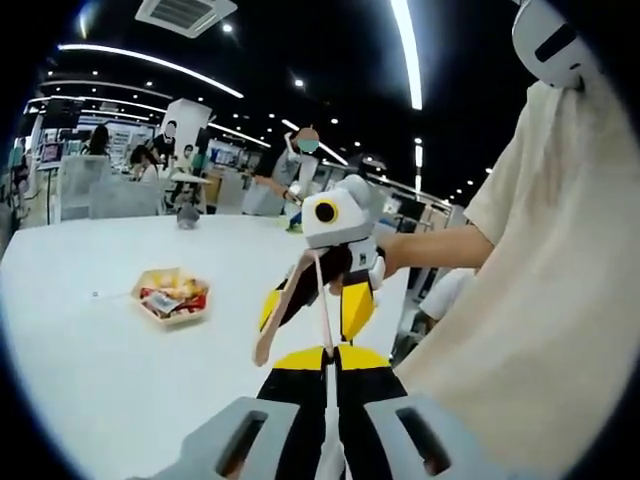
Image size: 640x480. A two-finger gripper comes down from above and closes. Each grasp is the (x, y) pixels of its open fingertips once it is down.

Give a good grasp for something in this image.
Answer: [[242, 350], [281, 366]]

